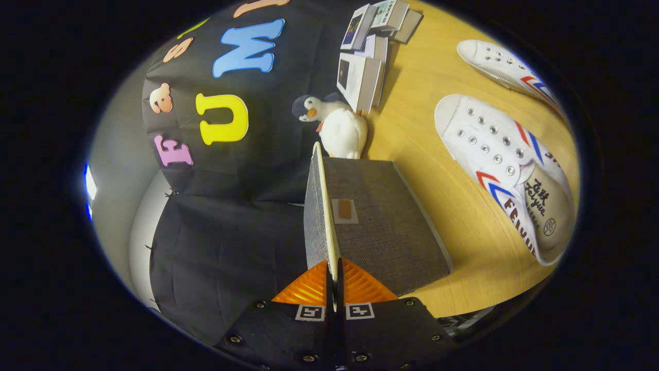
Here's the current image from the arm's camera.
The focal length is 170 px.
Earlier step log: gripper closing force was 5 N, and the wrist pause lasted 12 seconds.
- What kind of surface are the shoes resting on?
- A light wooden surface
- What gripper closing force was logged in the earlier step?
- The logged gripper closing force was 5 N.
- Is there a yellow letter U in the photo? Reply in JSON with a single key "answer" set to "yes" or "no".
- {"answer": "yes"}
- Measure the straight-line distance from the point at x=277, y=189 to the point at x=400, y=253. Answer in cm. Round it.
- 102 centimeters
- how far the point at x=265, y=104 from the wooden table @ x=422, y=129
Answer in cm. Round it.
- 67 centimeters
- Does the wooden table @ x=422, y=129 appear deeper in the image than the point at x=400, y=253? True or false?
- true
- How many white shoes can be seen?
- There are two white shoes.
